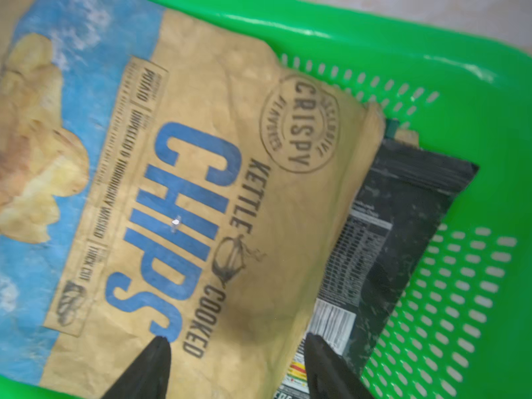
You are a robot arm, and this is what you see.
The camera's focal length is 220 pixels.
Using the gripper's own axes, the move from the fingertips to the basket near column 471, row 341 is 11 centimetres to the right, 1 centimetre down and 1 centimetre forward.
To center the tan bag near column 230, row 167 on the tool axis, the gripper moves 0 centimetres to the left and 6 centimetres up.
